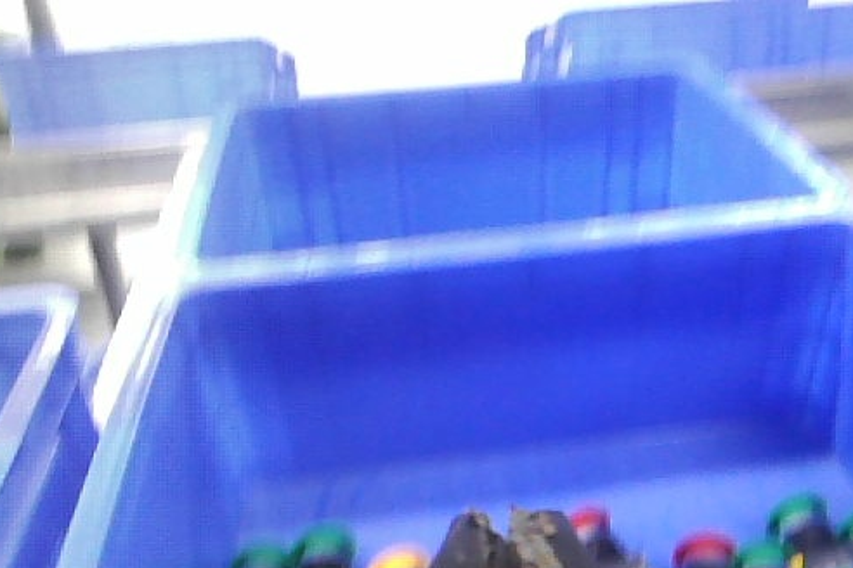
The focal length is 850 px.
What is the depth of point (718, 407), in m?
0.599
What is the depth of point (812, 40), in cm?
154.8
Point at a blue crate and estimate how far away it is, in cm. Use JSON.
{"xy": [682, 371], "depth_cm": 57.6}
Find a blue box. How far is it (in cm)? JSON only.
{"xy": [54, 90], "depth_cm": 139.1}
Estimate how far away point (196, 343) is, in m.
0.491
